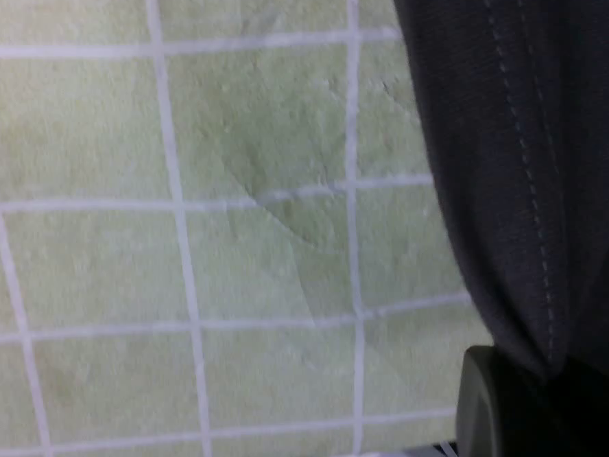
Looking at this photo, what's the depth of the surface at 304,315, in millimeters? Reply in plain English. From where the picture was taken, the surface at 304,315 is about 184mm away.
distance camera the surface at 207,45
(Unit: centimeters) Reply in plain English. From the lens, the surface at 207,45 is about 15.0cm away.
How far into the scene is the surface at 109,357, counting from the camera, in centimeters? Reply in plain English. From the lens, the surface at 109,357 is about 18.1cm away.
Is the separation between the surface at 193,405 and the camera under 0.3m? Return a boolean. true
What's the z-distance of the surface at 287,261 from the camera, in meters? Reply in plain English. Measured from the camera, the surface at 287,261 is 0.176m away.
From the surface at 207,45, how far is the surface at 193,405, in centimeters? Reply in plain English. From the surface at 207,45 to the surface at 193,405 it is 10.8cm.
